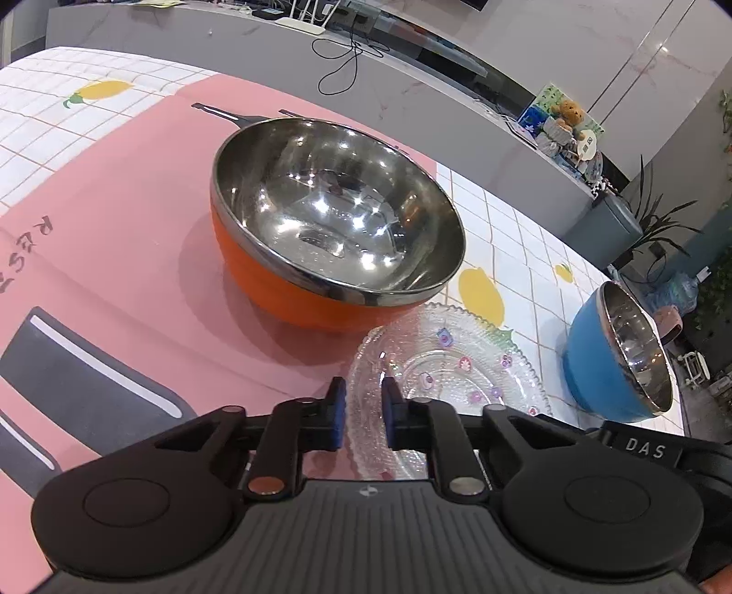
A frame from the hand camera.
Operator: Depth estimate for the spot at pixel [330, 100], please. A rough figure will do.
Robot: 1169 mm
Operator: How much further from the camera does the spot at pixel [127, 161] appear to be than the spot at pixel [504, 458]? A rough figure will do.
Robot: 123 mm
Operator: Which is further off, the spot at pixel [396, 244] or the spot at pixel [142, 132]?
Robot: the spot at pixel [142, 132]
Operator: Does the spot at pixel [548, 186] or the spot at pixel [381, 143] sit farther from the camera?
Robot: the spot at pixel [548, 186]
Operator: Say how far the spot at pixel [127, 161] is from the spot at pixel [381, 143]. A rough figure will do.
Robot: 192 mm
